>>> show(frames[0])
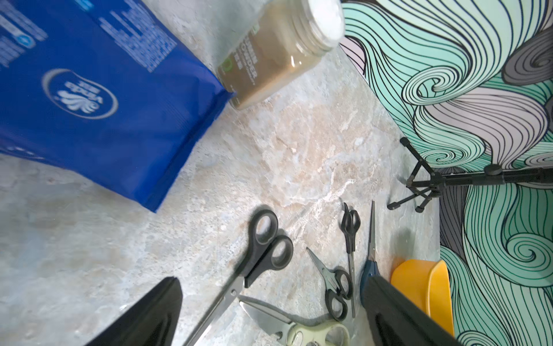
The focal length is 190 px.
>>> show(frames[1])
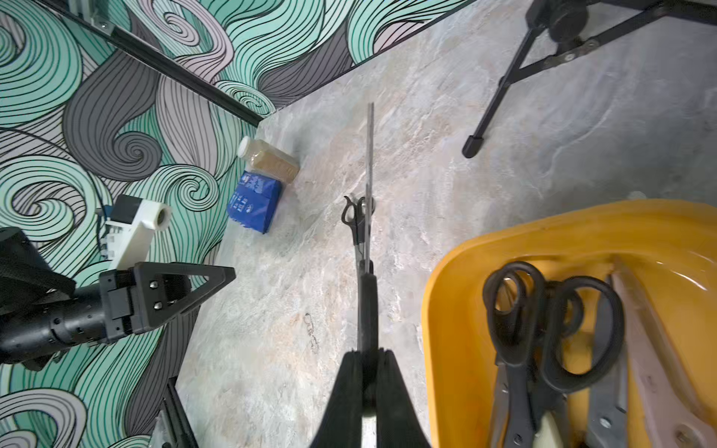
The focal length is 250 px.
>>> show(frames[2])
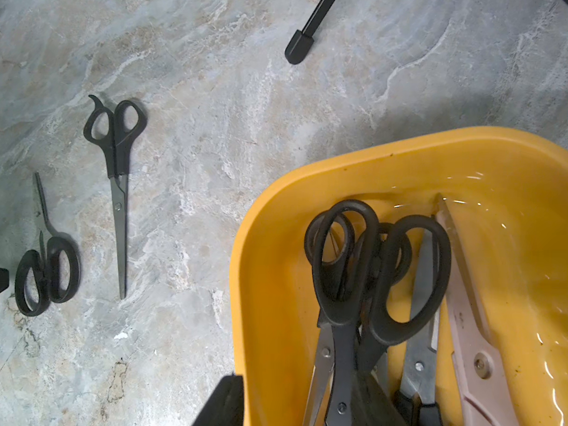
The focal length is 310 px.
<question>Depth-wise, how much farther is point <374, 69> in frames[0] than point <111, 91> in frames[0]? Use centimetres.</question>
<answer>Roughly 29 centimeters.</answer>
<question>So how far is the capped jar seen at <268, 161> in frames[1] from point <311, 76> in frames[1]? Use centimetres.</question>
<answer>approx 25 centimeters</answer>
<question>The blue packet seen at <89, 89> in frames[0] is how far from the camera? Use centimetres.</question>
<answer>Looks like 10 centimeters.</answer>
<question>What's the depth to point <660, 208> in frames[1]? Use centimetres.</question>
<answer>12 centimeters from the camera.</answer>
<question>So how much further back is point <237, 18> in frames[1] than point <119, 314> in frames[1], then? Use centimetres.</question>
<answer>The gap is 24 centimeters.</answer>
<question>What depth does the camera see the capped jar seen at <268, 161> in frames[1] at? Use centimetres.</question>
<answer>That's 46 centimeters.</answer>
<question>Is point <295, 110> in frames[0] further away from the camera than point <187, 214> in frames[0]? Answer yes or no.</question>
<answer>yes</answer>
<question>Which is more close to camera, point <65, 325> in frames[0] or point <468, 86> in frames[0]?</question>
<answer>Looks like point <65, 325> in frames[0].</answer>
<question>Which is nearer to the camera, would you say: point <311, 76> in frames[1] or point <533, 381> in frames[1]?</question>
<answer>Point <533, 381> in frames[1] is closest.</answer>
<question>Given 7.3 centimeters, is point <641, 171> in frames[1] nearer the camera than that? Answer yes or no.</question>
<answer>no</answer>
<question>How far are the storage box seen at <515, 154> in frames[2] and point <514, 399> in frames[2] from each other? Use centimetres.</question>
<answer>Around 12 centimeters, point to point.</answer>
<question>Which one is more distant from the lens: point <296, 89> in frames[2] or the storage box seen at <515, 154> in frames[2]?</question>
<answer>I'd go with point <296, 89> in frames[2].</answer>
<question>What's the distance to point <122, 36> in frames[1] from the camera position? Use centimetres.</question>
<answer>57 centimeters or so.</answer>
